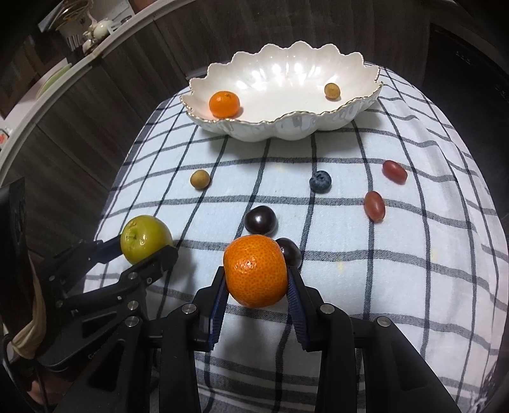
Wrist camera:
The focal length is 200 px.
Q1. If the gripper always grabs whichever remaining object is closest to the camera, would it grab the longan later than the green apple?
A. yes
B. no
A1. A

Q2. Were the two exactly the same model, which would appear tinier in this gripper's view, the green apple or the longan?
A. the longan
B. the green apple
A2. A

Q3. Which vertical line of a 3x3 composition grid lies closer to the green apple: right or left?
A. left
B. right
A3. A

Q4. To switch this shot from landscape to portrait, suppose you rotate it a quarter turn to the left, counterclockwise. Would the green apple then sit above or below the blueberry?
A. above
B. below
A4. B

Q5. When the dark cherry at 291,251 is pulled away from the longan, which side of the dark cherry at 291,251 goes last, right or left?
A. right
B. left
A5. B

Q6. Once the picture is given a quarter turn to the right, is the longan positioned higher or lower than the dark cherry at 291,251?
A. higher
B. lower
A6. A

